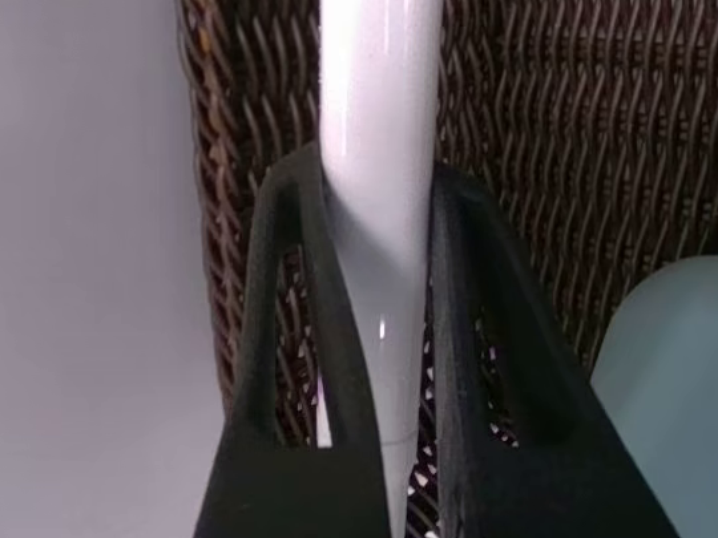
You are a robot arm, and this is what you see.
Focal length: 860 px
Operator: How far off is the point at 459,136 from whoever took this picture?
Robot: 27.1 centimetres.
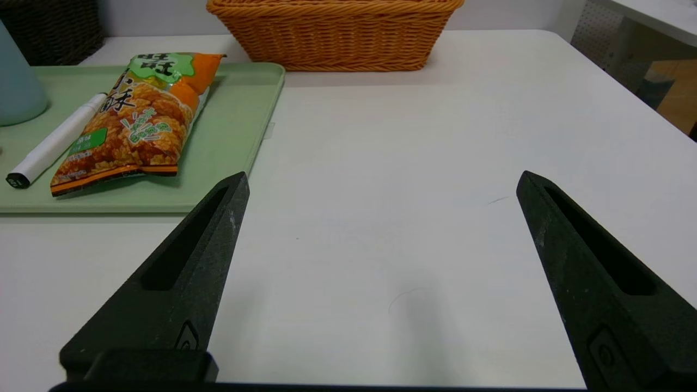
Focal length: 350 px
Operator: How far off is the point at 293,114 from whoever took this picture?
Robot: 37.6 centimetres.
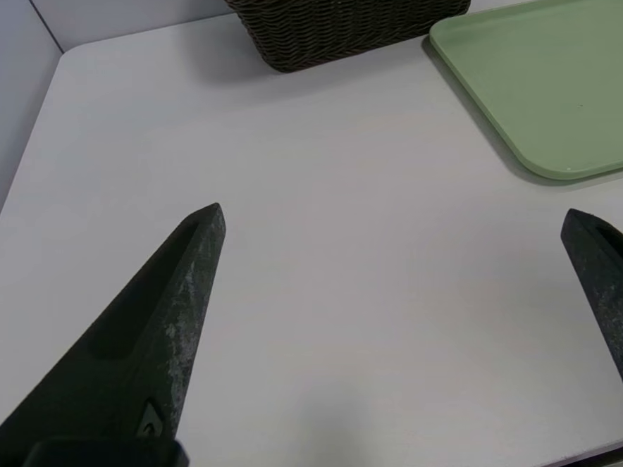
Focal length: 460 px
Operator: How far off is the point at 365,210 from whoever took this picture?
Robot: 34.1 centimetres.
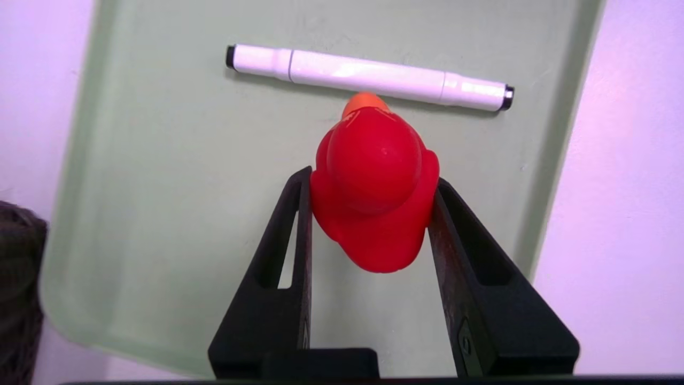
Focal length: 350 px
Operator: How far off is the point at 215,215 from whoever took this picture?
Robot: 20.1 centimetres.
